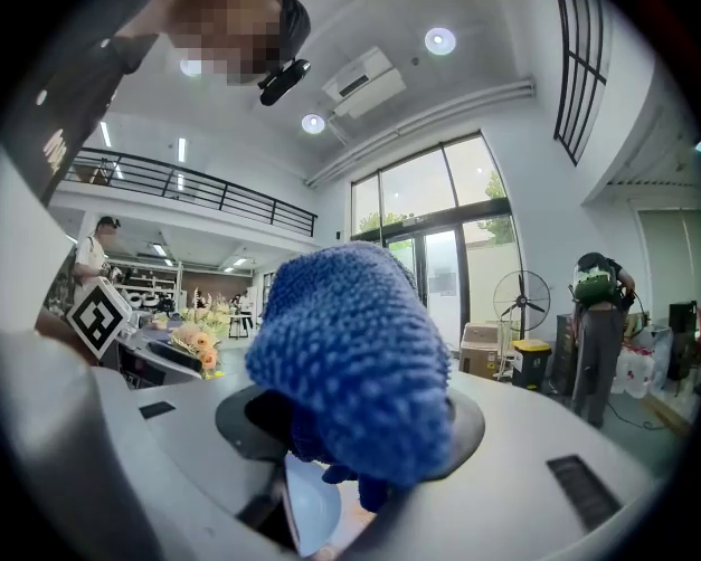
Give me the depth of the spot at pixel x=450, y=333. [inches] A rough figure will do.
It's about 105 inches away.
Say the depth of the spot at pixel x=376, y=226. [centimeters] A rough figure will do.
389 centimeters from the camera.
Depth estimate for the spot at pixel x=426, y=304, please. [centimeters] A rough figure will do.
The camera is 300 centimeters from the spot at pixel x=426, y=304.
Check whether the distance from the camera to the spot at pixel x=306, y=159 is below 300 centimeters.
No
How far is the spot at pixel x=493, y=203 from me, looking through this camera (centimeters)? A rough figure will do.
Depth: 226 centimeters.
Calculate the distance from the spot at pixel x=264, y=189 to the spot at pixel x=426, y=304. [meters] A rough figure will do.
About 4.77 meters, straight-line.
